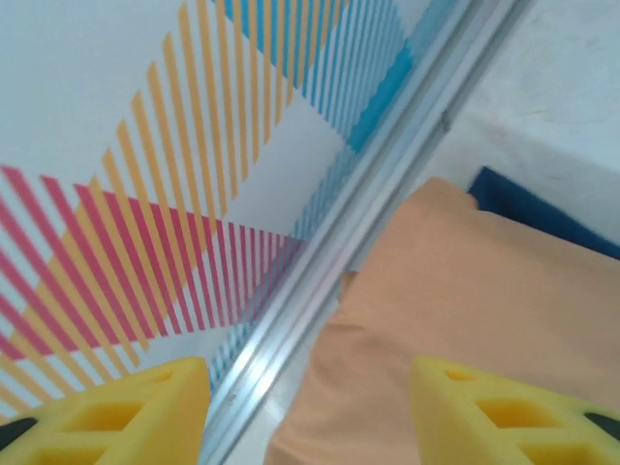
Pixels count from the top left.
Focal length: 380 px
Need depth of pixel (x=92, y=280) from the camera. I need it in cm.
17.1 cm
Which is the far one, pixel (x=428, y=85) or pixel (x=548, y=270)?
pixel (x=428, y=85)
camera to pixel (x=214, y=189) distance pls
I need it in cm.
20.3 cm
How far into the scene is pixel (x=247, y=82), counting from the camera? I need it in cm.
18.1 cm
